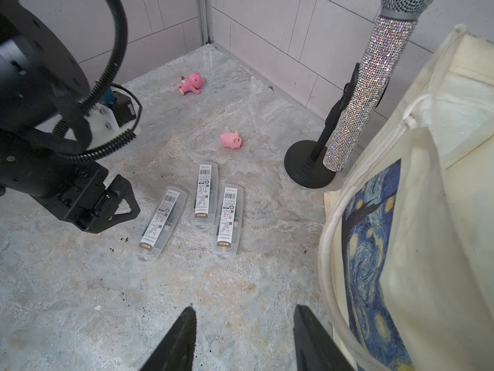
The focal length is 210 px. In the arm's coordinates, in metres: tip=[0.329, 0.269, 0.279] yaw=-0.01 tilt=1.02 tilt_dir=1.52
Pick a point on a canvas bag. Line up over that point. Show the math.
Canvas bag: at (468, 269)
Going straight down, the gripper lands at: (234, 328)
Gap right in the picture ≈ 0.111 m
Gap up in the picture ≈ 0.020 m
Picture right, in the arm's axes = (cos(yaw), sin(yaw)) = (cos(-0.01), sin(-0.01)) = (1.000, -0.010)
Picture up, in the arm's axes = (-sin(yaw), cos(yaw)) = (0.010, 1.000)
Move = gap right × picture right + gap up × picture up = 0.111 × (1.000, -0.010) + 0.020 × (0.010, 1.000) = (0.111, 0.019) m
New position = tip + move = (0.329, 0.269) + (0.111, 0.019) = (0.440, 0.288) m
Length of the move = √(0.111² + 0.019²) = 0.113 m
Lined up already (within 0.02 m)? 0.113 ≥ 0.02, so no
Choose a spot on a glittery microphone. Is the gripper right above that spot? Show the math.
Glittery microphone: at (395, 23)
Going straight down, the gripper lands at: (234, 328)
Gap right in the picture ≈ 0.150 m
Gap up in the picture ≈ 0.247 m
Picture right, in the arm's axes = (cos(yaw), sin(yaw)) = (cos(-0.01), sin(-0.01)) = (1.000, -0.010)
Picture up, in the arm's axes = (-sin(yaw), cos(yaw)) = (0.010, 1.000)
Move = gap right × picture right + gap up × picture up = 0.150 × (1.000, -0.010) + 0.247 × (0.010, 1.000) = (0.152, 0.245) m
New position = tip + move = (0.329, 0.269) + (0.152, 0.245) = (0.481, 0.514) m
Length of the move = √(0.152² + 0.245²) = 0.288 m
Lined up (within 0.02 m)? 0.288 ≥ 0.02, so no
